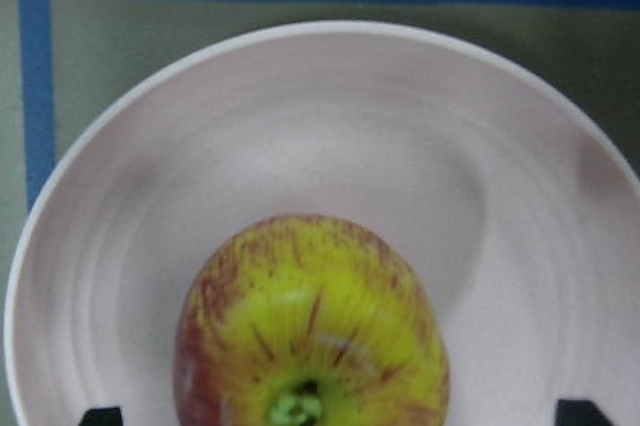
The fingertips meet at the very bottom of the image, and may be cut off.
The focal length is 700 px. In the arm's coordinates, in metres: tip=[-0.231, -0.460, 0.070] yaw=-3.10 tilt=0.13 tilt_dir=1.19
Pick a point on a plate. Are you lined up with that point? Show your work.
Plate: at (401, 129)
Going straight down, the gripper lands at: (332, 420)
Error right in the picture: about 0.021 m
Error up in the picture: about 0.056 m
Picture right, in the arm's axes = (cos(yaw), sin(yaw)) = (cos(-3.10), sin(-3.10)) = (-0.999, -0.042)
Picture up, in the arm's axes = (-sin(yaw), cos(yaw)) = (0.042, -0.999)
Move = error right * picture right + error up * picture up = 0.021 * (-0.999, -0.042) + 0.056 * (0.042, -0.999) = (-0.019, -0.057) m
Goal = tip + move = (-0.231, -0.460) + (-0.019, -0.057) = (-0.250, -0.517) m
Length of the move = sqrt((-0.019)^2 + (-0.057)^2) = 0.060 m
Lined up (within 0.02 m)? 0.060 >= 0.02, so no
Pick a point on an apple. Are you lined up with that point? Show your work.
Apple: at (313, 370)
Going straight down, the gripper lands at: (332, 420)
Error right in the picture: about -0.004 m
Error up in the picture: about 0.012 m
Picture right, in the arm's axes = (cos(yaw), sin(yaw)) = (cos(-3.10), sin(-3.10)) = (-0.999, -0.042)
Picture up, in the arm's axes = (-sin(yaw), cos(yaw)) = (0.042, -0.999)
Move = error right * picture right + error up * picture up = -0.004 * (-0.999, -0.042) + 0.012 * (0.042, -0.999) = (0.005, -0.012) m
Goal = tip + move = (-0.231, -0.460) + (0.005, -0.012) = (-0.226, -0.472) m
Length of the move = sqrt(0.005^2 + (-0.012)^2) = 0.013 m
Lined up (within 0.02 m)? 0.013 < 0.02, so yes
